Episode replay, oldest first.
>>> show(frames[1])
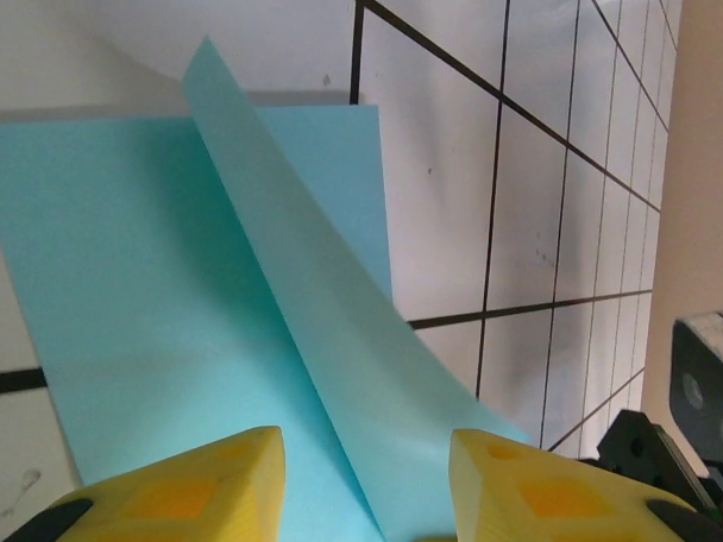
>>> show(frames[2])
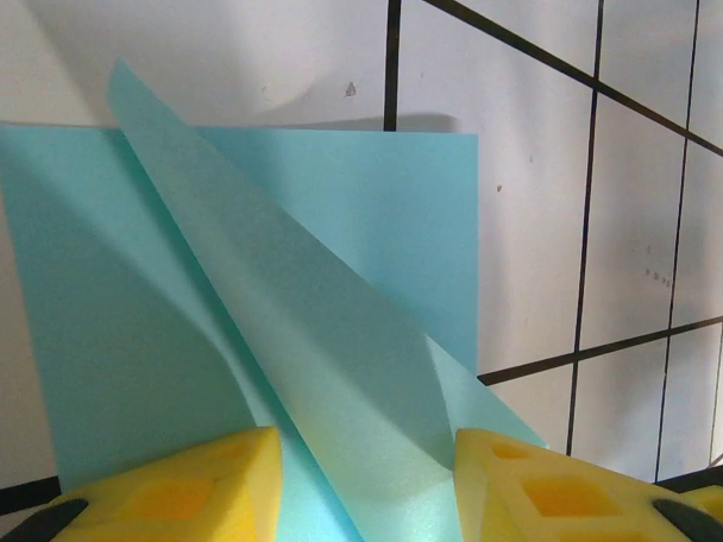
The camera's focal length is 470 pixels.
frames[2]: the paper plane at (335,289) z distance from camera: 9 cm
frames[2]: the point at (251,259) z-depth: 8 cm
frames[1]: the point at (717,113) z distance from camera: 60 cm
